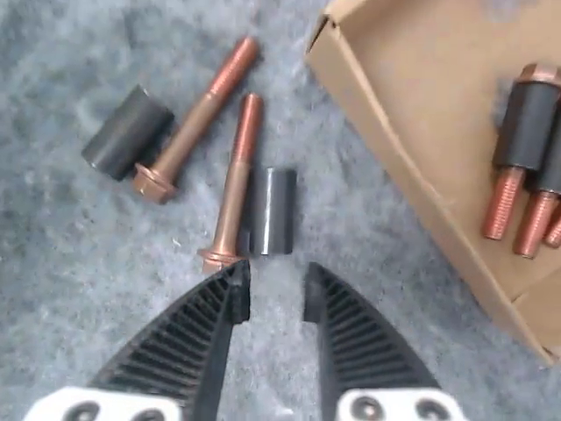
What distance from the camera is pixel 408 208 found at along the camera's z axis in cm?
17.4

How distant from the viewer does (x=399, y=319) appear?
6.90 inches

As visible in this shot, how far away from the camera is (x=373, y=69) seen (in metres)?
0.170

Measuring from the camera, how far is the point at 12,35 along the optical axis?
0.159 meters

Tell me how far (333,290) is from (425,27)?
4.94 inches

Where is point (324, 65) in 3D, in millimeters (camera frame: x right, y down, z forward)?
(13, -55, 151)

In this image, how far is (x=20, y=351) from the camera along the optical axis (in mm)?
161

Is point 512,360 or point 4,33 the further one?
point 512,360

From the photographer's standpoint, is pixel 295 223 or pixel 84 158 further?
pixel 295 223

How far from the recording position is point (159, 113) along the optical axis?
152 millimetres

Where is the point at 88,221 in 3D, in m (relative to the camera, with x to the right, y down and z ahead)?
(-0.082, 0.004, 0.163)

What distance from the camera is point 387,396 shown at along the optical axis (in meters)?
0.078

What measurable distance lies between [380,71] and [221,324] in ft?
0.411

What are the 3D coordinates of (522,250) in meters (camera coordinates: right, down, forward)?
(0.102, 0.017, 0.173)

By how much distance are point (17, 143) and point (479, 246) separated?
20.1 centimetres

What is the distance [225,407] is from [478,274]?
11.7 centimetres

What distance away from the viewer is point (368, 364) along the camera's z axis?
8.8cm

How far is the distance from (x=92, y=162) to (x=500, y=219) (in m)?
0.166

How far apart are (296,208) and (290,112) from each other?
41 millimetres

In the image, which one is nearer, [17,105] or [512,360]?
[17,105]

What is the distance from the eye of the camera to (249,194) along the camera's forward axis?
0.548 ft
